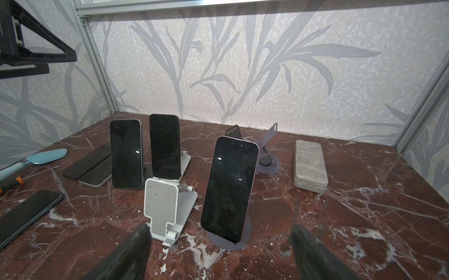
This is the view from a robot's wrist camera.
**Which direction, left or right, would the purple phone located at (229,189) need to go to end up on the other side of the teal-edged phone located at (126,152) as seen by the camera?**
left

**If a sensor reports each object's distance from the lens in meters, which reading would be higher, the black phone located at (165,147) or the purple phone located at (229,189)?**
the black phone

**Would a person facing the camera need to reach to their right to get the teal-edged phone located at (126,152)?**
yes

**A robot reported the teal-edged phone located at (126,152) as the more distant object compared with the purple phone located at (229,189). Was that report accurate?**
yes

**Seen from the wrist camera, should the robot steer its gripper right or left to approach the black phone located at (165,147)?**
left

